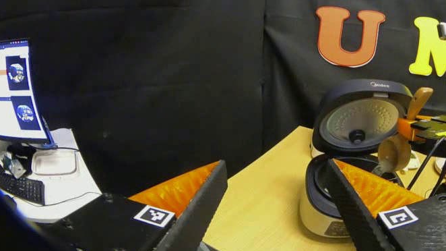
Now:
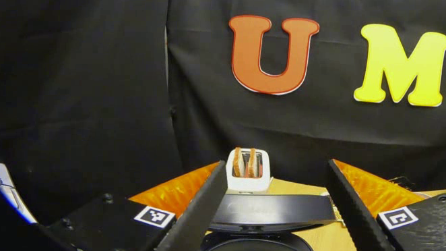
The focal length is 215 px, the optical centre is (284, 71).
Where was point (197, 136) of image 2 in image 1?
[280, 102]
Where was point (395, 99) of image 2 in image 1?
[439, 73]
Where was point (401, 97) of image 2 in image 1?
[443, 72]
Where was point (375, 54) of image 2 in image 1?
[424, 39]
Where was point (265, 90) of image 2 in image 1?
[343, 63]
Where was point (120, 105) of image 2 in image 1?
[223, 71]
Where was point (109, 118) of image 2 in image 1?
[212, 81]
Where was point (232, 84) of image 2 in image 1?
[316, 58]
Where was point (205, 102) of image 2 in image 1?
[294, 73]
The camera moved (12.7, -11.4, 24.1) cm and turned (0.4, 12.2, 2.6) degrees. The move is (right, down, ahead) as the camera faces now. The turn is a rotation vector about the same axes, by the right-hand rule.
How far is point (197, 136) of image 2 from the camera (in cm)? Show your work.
In image 1: (280, 102)
Lens distortion: too large to triangulate
Depth ≈ 80.5 cm
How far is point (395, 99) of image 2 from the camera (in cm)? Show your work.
In image 1: (439, 73)
Lens distortion: too large to triangulate
Depth ≈ 64.5 cm
